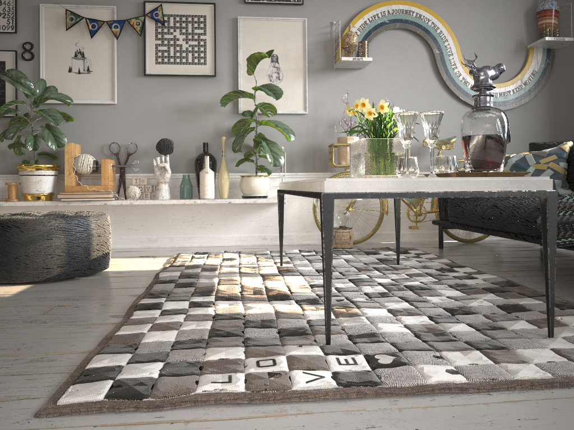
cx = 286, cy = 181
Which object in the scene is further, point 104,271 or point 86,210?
point 86,210

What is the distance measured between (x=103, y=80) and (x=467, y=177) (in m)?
3.22

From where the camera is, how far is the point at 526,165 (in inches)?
124

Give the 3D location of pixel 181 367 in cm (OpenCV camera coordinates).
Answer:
(-27, 47, 126)

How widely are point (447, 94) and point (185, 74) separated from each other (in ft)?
7.36

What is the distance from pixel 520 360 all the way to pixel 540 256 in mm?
2280

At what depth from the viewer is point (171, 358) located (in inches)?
52.1

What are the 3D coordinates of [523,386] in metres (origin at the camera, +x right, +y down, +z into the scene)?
(0.56, 0.48, 1.17)

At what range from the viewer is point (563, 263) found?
301cm

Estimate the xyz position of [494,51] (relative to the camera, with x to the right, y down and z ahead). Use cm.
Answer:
(182, -114, 437)

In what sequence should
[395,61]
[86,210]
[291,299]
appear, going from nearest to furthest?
[291,299] < [86,210] < [395,61]

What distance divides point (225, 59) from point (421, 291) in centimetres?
269

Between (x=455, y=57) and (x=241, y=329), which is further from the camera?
(x=455, y=57)

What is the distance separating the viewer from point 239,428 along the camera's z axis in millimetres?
998

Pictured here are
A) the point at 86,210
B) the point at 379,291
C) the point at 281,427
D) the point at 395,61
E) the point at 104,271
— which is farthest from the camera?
the point at 395,61

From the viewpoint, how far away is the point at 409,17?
13.9ft

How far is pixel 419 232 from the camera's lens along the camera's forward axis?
4274mm

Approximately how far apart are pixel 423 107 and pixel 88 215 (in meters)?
2.89

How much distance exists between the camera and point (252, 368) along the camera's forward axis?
1250 mm

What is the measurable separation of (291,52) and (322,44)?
280 millimetres

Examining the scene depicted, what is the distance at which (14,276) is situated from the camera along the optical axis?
2.46 m

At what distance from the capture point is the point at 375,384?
1155 mm

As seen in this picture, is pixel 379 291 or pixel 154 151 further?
pixel 154 151
